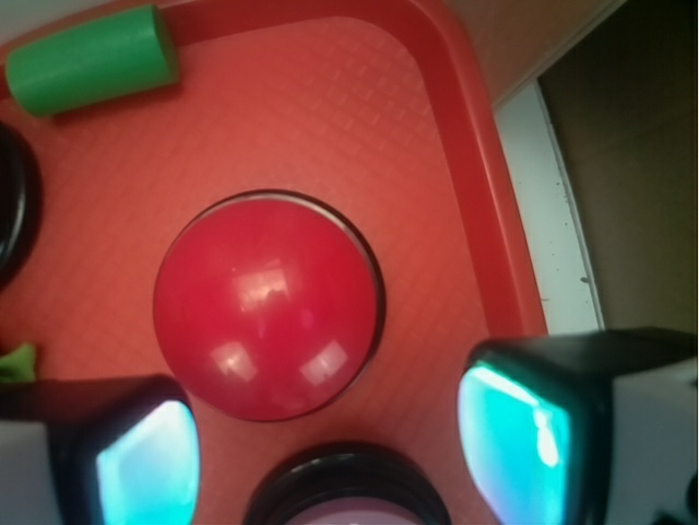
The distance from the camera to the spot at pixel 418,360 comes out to 15.3 cm.
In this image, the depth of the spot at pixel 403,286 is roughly 15.4 cm.
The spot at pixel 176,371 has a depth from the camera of 11.4 cm.
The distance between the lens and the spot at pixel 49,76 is 12.3 cm.
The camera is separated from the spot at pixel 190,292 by 10.9 cm.
